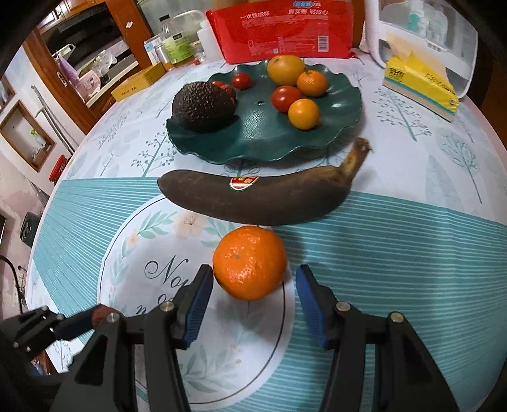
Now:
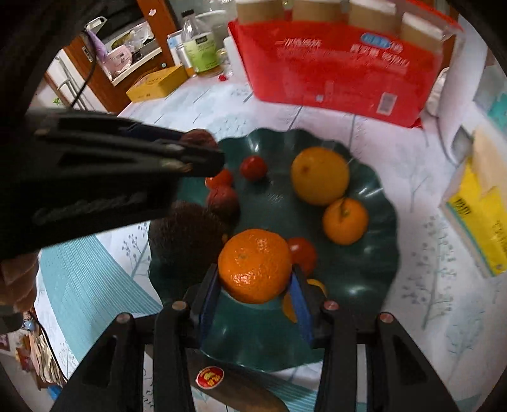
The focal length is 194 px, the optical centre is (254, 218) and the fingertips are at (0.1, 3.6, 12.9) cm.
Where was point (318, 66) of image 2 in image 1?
[271, 28]
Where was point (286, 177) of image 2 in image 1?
[265, 80]
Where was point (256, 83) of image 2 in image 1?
[229, 51]
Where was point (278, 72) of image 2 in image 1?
[244, 39]
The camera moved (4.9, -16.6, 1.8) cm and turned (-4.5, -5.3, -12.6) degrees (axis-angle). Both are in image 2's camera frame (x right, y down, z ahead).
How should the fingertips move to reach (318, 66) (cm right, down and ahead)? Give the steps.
In image 1: (271, 28)
Lens distortion: too large to triangulate
Estimated depth ≈ 17.6 cm
Right of the camera ≈ 8.0 cm
Down from the camera ≈ -18.9 cm
Offset = (right, down, depth) − fingertips = (8.0, -18.9, 17.6) − (0.1, 3.6, 12.9) = (7.9, -22.5, 4.7) cm
Between the fingers? no
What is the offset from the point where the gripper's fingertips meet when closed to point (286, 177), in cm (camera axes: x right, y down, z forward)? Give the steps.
In image 1: (265, 80)
Lens distortion: too large to triangulate
Estimated depth ≈ 19.9 cm
Right of the camera = (x − centre x) × depth / focal length = (286 − 254) × 19.9 / 194 = 3.3 cm
Down from the camera = (y − centre y) × depth / focal length = (177 − 218) × 19.9 / 194 = -4.2 cm
Offset = (right, down, depth) − fingertips = (3.3, -4.2, 19.9) − (0.1, 3.6, 12.9) = (3.2, -7.8, 7.0) cm
Between the fingers? no
